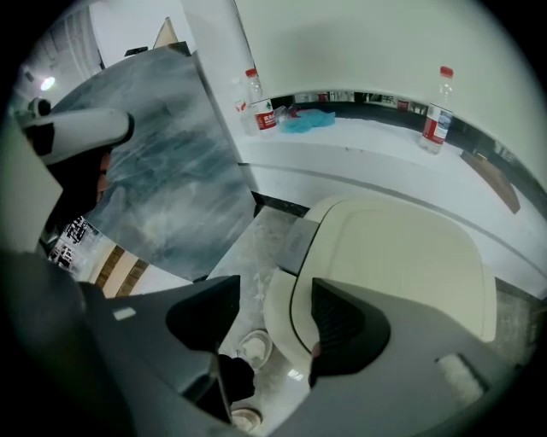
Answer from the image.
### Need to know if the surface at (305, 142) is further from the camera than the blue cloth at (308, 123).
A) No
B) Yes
A)

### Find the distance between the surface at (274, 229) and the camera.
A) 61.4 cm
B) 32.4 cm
A)

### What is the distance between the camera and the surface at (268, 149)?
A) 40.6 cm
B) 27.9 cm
A)

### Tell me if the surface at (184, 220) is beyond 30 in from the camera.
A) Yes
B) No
B)

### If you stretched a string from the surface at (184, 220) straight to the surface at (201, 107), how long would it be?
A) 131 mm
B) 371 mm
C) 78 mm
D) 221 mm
B)

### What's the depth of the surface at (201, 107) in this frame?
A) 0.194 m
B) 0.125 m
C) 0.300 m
C)

